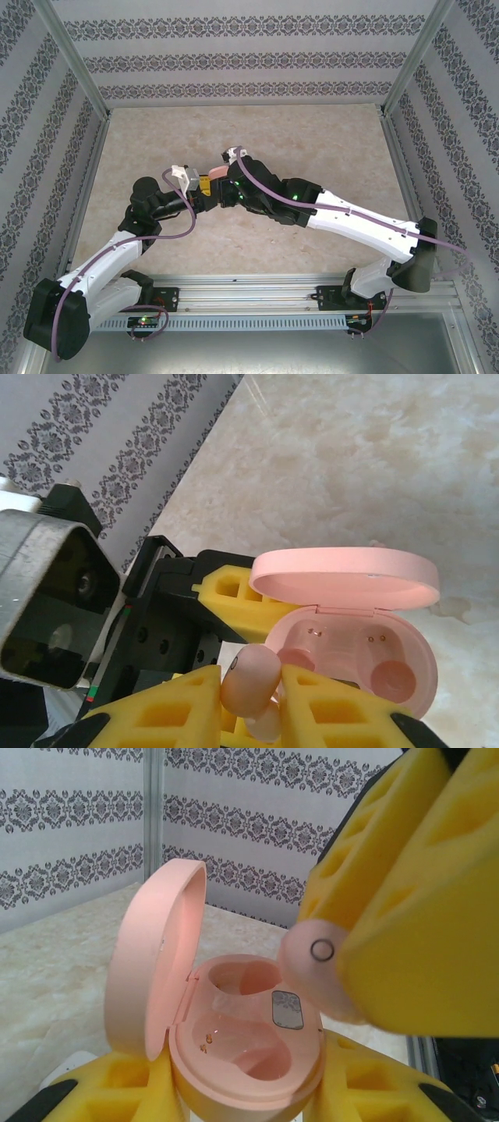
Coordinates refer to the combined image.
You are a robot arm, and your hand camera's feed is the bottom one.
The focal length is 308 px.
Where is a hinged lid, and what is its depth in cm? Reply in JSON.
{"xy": [152, 958], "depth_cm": 5.2}
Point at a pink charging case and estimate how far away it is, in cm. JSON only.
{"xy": [241, 1036], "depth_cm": 7.8}
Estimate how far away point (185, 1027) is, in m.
0.08
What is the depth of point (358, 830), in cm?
8.0
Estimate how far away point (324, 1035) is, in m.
0.08
